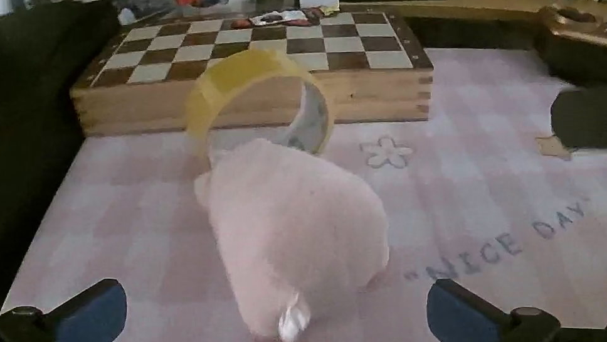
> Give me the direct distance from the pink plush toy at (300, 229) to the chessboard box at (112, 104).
I'd say 225mm.
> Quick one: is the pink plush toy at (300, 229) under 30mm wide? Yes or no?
no
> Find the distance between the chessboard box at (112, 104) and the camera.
Around 353mm.
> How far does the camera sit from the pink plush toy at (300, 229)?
Its depth is about 195mm.
